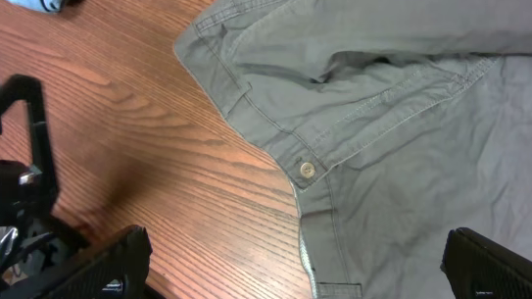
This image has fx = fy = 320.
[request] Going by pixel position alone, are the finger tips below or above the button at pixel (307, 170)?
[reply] below
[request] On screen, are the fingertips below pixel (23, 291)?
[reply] no
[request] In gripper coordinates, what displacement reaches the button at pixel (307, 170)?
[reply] right: 0.9 centimeters; down: 10.0 centimeters; forward: 20.0 centimeters
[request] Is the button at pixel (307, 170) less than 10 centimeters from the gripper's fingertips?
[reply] no
